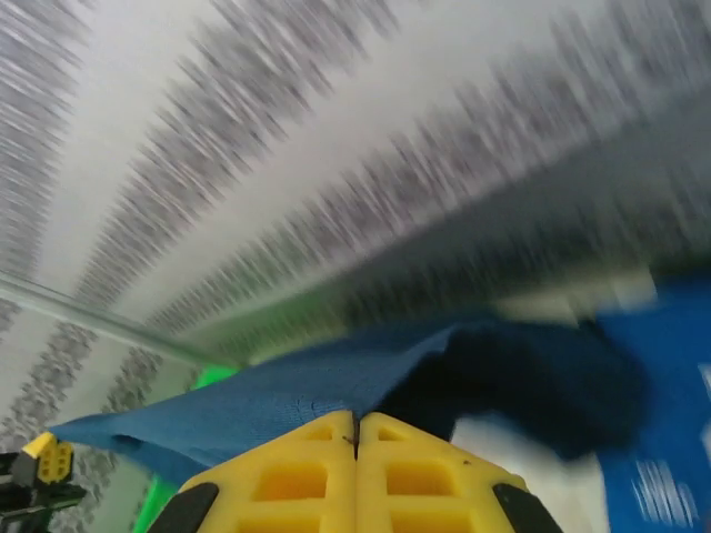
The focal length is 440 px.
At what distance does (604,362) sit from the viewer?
0.259m

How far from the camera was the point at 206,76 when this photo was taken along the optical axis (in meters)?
0.286

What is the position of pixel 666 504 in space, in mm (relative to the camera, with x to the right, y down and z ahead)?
(162, 122, 226)

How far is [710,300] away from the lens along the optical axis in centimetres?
24.0

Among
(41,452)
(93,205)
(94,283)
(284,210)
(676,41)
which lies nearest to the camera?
(676,41)

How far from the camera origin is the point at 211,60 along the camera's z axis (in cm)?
27.4

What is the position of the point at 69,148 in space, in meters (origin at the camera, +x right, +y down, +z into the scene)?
(-0.260, -0.112, 0.393)

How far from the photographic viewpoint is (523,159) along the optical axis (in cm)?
28.9

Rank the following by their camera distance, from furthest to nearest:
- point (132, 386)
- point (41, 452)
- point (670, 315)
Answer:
point (132, 386), point (41, 452), point (670, 315)

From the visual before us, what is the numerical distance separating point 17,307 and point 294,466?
94.3cm

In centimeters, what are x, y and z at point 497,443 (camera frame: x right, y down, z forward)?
(13.1, 16.0, 40.3)

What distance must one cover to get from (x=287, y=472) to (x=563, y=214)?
0.315m

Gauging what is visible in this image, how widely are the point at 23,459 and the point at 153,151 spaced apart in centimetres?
47.3

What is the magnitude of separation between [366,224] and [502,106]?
0.170 meters

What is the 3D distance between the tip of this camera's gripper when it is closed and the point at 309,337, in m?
0.640

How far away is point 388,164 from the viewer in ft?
1.060

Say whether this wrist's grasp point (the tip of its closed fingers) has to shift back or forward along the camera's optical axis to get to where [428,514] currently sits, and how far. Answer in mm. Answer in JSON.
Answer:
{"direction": "back", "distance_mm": 36}

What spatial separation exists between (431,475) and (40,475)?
2.251ft

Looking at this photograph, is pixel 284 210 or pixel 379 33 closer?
pixel 379 33

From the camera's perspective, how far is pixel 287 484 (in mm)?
72

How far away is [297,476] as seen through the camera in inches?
2.81

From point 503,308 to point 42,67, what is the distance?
457mm

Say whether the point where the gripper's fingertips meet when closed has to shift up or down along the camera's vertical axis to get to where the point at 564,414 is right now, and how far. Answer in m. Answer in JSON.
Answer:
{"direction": "down", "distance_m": 0.051}

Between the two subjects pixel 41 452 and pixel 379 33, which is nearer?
pixel 379 33

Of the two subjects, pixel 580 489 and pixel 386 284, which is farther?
pixel 386 284

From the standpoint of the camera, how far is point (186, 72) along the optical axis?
0.287 m

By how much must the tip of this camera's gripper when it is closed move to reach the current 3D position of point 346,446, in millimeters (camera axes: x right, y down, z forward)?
(-2, -5, -19)
